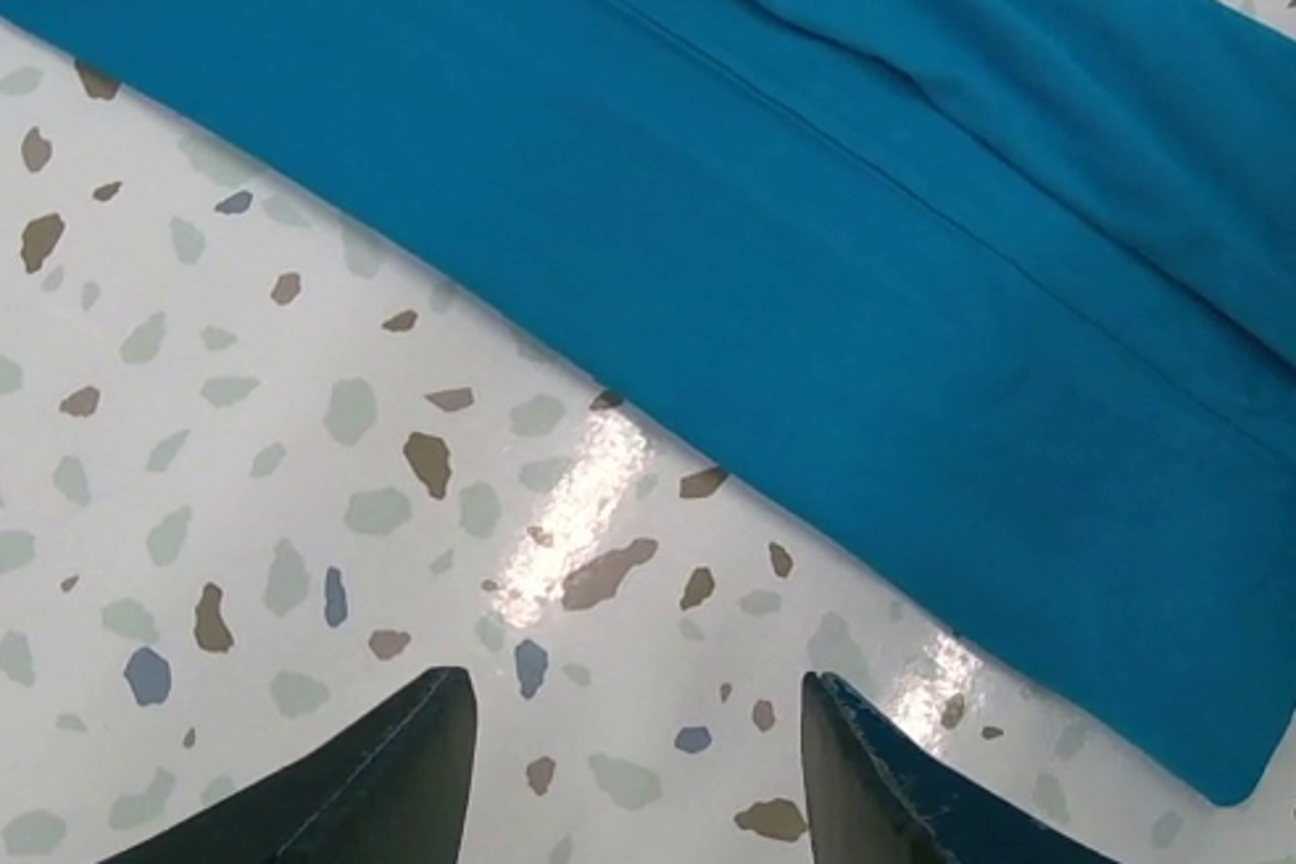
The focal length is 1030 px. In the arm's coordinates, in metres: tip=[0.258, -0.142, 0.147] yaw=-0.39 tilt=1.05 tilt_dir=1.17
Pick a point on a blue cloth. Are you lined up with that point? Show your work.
Blue cloth: pixel (1057, 296)
Going straight down, the gripper lands at: (645, 712)
Gap right in the image ≈ 0.125 m
Gap up in the image ≈ 0.126 m
Image right, in the arm's axes = (cos(yaw), sin(yaw)) = (cos(-0.39), sin(-0.39)) = (0.925, -0.380)
Image up, in the arm's axes = (-sin(yaw), cos(yaw)) = (0.380, 0.925)
Move = gap right * image right + gap up * image up = 0.125 * (0.925, -0.380) + 0.126 * (0.380, 0.925) = (0.164, 0.069) m
Target = tip + move = (0.258, -0.142) + (0.164, 0.069) = (0.422, -0.073) m
Length of the move = sqrt(0.164^2 + 0.069^2) = 0.178 m
Lined up (within 0.02 m)? 0.178 >= 0.02, so no
